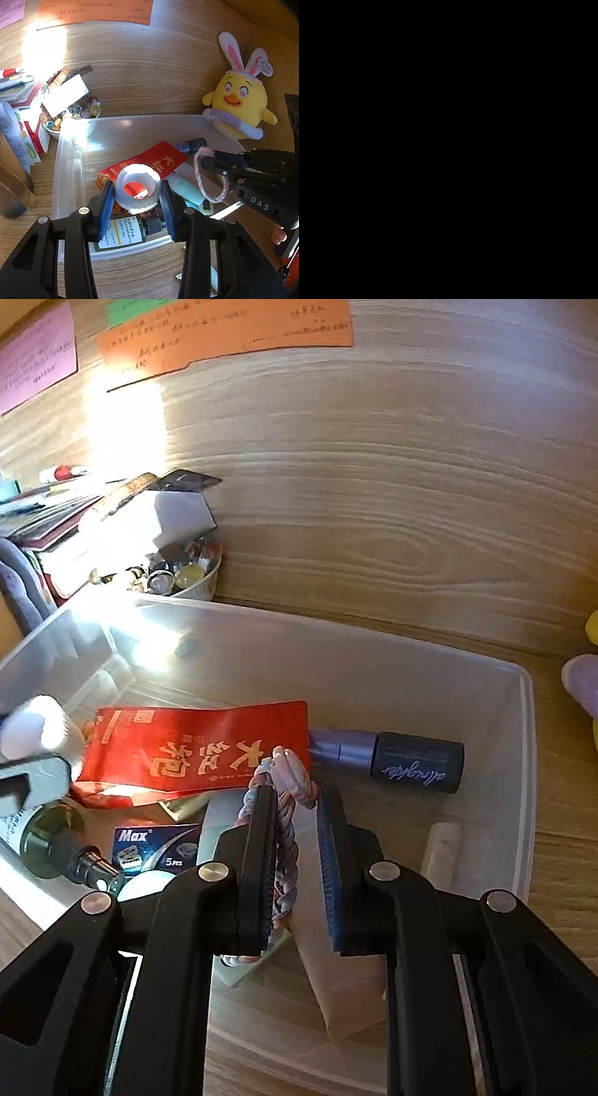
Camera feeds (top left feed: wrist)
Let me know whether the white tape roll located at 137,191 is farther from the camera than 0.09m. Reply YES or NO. YES
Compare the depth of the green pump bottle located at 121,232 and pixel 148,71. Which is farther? In terms of distance to the camera, between the green pump bottle located at 121,232 and pixel 148,71 the larger belongs to pixel 148,71.
